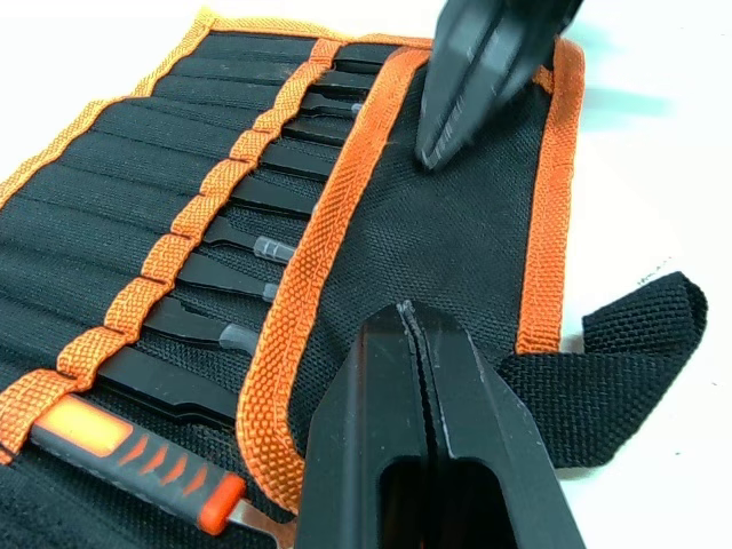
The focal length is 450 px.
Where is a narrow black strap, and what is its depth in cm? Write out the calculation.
Position in the image: (590, 399)
Opposite edges: (591, 315), (645, 418)
Size in pixels = √((645 − 591)² + (418 − 315)²) = 116 px
Real size ≈ 2.2 cm
Depth = focal length × real size / size in pixels = 450 × 2.2 / 116 = 8.5 cm
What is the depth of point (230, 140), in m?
0.148
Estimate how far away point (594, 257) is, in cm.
11.1
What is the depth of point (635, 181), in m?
0.124
